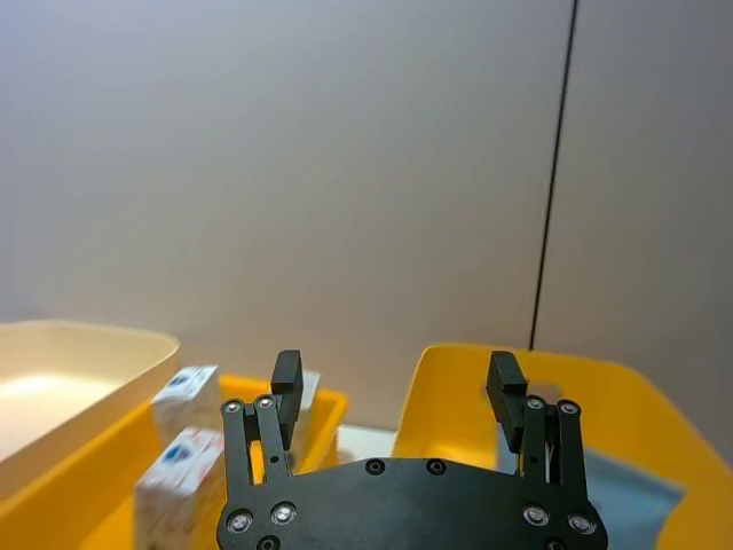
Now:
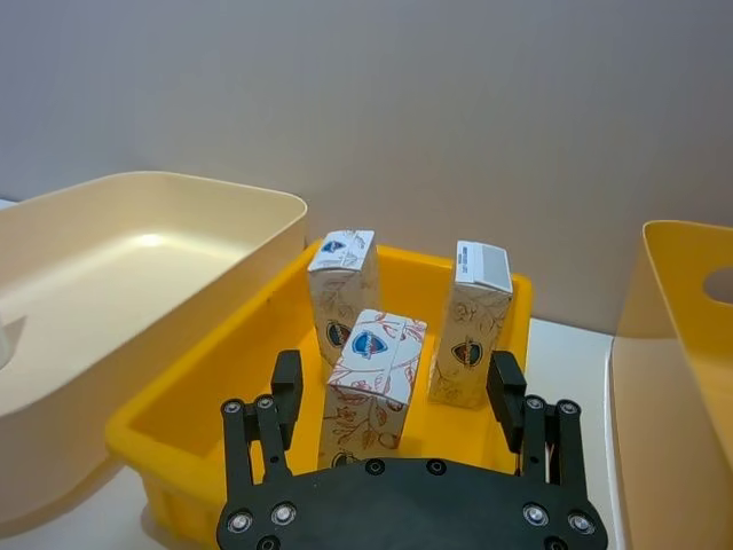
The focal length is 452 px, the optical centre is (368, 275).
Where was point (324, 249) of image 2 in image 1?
[170, 383]
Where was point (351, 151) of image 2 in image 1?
[214, 299]
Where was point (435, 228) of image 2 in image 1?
hidden
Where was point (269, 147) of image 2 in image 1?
[147, 297]
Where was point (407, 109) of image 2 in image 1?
[254, 267]
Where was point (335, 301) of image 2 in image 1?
[174, 424]
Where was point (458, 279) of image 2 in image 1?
hidden
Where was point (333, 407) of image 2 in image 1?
[139, 505]
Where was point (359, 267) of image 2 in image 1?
[193, 396]
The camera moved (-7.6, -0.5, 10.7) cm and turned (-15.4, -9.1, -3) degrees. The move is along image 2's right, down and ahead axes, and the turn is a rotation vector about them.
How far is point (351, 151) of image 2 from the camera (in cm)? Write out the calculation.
Same point in image 1: (214, 299)
Lens distortion: small
Corrected for the turn = (214, 299) rotated by (15.4, 9.1, 3) degrees = (290, 171)
Shift in x = 290 - 351 = -61 px
Pixels from centre = 290 - 368 = -78 px
Depth = (focal length * move right - pixels from centre * move ahead) / shift = (452 * (-7.6) - (-78) * 10.7) / (-61) = (-3435.2 - (-834.6)) / (-61) = -2600.6 / (-61) = 42.6 cm
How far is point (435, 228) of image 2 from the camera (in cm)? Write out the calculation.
Same point in image 1: hidden, so can't triangulate
Estimated depth: about 42.7 cm
